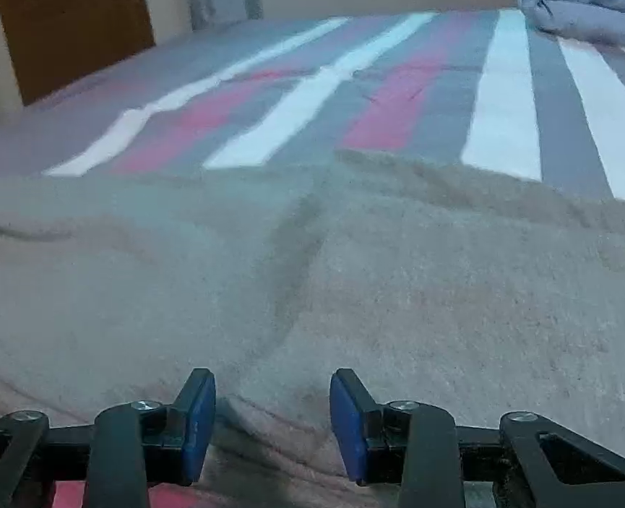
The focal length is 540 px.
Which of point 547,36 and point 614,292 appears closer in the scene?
point 614,292

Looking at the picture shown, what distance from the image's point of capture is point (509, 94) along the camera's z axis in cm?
41.4

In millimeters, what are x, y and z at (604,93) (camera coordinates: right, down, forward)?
(254, -137, 403)

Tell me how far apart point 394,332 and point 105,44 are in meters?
2.046

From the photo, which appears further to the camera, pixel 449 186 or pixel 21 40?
pixel 21 40

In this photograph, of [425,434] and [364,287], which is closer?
[425,434]

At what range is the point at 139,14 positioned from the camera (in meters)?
1.751

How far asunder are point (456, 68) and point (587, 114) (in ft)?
0.630

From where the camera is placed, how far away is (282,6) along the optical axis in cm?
162.4

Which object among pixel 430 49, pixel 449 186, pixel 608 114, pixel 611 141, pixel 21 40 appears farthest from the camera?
pixel 21 40

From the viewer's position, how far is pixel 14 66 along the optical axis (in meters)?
2.005

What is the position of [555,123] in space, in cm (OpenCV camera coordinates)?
(16.9, -8.9, 33.9)

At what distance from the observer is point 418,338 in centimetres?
15.1

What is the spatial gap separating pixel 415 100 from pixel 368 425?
0.370 metres

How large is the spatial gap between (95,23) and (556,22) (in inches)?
67.53

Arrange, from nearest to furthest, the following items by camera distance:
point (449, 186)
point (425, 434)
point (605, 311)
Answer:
point (425, 434), point (605, 311), point (449, 186)

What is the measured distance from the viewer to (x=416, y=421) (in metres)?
0.090

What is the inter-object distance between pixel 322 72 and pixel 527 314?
0.476 m

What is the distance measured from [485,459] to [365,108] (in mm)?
364

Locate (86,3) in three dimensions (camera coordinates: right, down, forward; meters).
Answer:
(-0.849, -0.962, 1.768)

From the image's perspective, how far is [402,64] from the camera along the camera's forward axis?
0.557 m

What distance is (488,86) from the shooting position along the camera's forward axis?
1.445 ft

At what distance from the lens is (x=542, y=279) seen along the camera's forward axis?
0.542 feet
